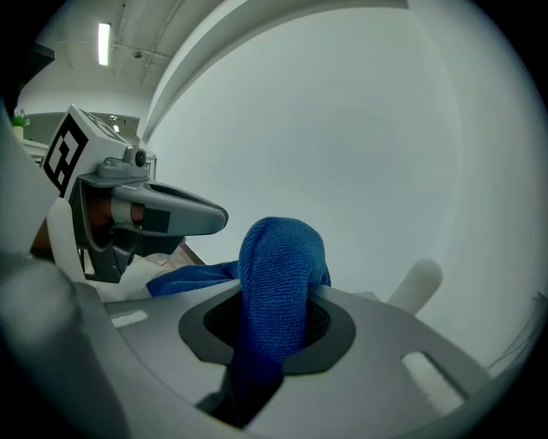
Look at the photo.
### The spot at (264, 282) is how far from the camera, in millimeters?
79 millimeters.

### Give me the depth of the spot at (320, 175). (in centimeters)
30.3 centimeters.

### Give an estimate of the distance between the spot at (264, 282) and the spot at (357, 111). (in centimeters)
38.7 centimeters.

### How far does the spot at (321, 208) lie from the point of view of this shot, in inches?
12.4 inches.

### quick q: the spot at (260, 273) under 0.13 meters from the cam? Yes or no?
Yes.

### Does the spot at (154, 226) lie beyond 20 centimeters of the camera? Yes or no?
No.

